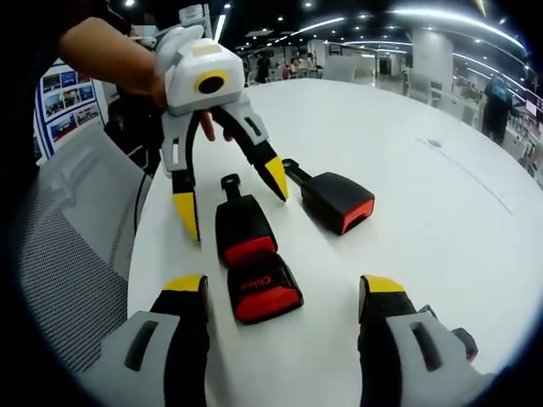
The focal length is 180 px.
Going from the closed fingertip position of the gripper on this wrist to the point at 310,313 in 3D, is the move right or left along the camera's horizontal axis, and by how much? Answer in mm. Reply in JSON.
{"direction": "right", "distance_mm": 23}

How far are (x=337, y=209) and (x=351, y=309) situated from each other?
0.292ft

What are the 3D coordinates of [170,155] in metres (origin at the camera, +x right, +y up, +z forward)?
(-0.104, 0.045, 0.150)

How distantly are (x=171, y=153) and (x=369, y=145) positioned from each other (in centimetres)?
33.0

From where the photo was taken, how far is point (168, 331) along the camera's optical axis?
49 millimetres

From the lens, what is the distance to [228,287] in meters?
0.12

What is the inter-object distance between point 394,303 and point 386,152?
29.9cm

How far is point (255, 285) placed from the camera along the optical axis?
0.372 feet

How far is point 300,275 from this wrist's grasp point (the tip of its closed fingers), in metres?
0.03

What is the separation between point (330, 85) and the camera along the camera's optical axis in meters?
0.90

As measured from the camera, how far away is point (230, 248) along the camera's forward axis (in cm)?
13.9

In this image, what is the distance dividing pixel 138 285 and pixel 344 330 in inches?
8.32

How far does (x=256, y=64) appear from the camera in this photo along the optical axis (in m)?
4.05

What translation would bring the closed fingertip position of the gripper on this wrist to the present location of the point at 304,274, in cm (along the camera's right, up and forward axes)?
(2.0, -0.1, 1.9)

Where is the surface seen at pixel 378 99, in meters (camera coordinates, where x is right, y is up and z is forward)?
(0.451, 0.449, 0.604)

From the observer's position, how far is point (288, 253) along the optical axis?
16.2 centimetres

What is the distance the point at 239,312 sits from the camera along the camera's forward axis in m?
0.10

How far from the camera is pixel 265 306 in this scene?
4.17 inches

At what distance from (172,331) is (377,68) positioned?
603.1 cm

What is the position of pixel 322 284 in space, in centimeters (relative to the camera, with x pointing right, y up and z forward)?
(3.8, -6.9, 13.4)

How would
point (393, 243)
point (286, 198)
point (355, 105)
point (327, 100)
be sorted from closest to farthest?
point (393, 243), point (286, 198), point (355, 105), point (327, 100)

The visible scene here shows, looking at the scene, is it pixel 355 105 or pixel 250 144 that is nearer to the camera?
pixel 250 144

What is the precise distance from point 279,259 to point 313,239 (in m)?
0.05

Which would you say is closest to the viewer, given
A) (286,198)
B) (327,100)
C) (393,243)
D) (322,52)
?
(393,243)

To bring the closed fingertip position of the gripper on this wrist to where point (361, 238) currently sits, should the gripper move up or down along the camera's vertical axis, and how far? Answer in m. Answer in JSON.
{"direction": "up", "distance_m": 0.025}

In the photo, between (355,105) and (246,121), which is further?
(355,105)

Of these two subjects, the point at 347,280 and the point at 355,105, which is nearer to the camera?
the point at 347,280
